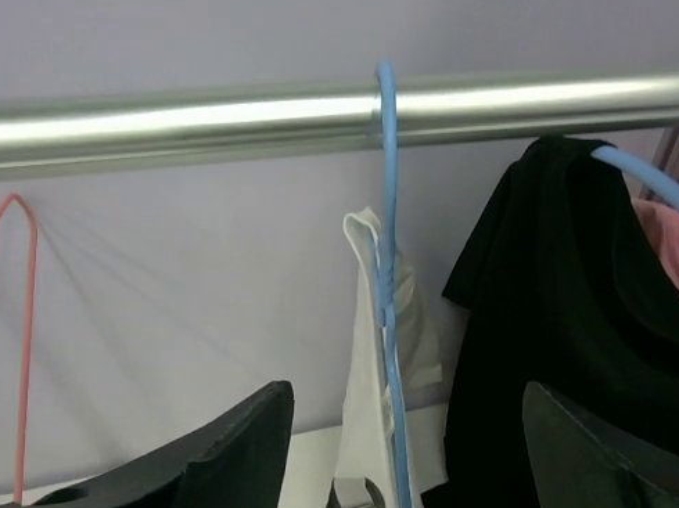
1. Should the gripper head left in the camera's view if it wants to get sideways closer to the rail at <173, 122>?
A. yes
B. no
A
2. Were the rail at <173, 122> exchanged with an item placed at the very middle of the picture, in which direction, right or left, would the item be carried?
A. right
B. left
B
